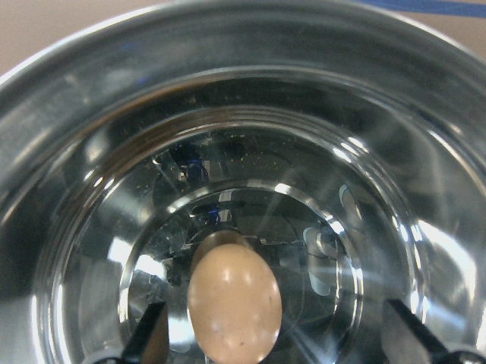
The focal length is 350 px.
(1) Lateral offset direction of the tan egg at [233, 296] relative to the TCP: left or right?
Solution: left
